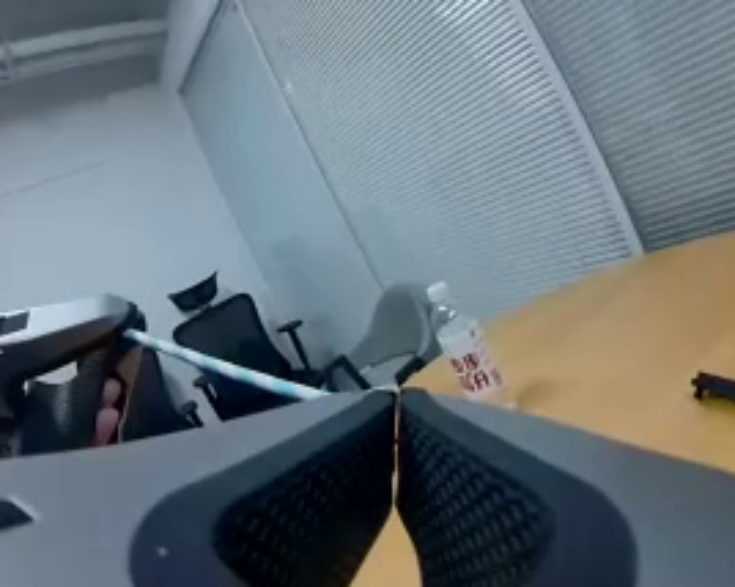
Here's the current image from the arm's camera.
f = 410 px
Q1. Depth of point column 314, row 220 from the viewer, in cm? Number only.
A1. 195.7

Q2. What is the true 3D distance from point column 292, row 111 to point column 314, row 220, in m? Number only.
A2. 0.527

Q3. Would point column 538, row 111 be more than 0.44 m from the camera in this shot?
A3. yes

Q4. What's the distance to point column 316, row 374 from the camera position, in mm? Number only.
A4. 2294

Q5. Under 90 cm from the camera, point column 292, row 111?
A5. no

